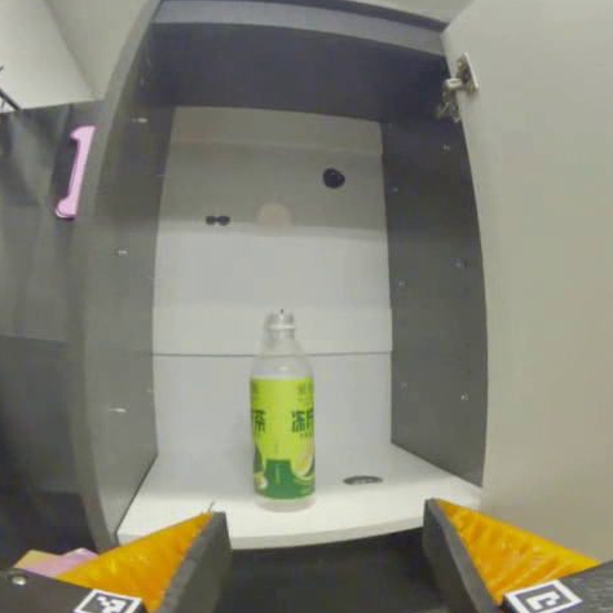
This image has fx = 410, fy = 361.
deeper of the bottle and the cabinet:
The cabinet.
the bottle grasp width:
6.0 cm.
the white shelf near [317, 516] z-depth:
35.4 cm.
